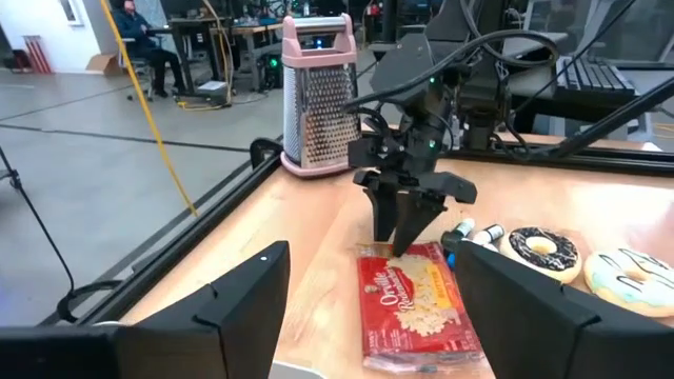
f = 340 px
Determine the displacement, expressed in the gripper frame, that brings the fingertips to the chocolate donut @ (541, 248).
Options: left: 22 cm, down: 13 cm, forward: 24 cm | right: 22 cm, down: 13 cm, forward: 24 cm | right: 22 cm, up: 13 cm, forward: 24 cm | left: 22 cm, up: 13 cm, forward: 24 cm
right: 22 cm, down: 13 cm, forward: 24 cm

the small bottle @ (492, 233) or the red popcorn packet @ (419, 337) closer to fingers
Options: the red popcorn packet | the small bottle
the red popcorn packet

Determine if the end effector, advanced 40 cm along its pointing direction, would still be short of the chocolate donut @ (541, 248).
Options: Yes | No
No

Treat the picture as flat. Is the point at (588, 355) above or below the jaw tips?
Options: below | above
below

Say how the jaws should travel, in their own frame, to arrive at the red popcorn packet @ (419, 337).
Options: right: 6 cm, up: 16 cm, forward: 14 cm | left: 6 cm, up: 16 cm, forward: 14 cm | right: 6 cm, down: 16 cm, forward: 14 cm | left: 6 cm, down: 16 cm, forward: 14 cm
right: 6 cm, down: 16 cm, forward: 14 cm

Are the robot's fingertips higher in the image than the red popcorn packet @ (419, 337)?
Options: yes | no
yes

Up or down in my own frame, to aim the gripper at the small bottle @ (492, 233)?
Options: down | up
down

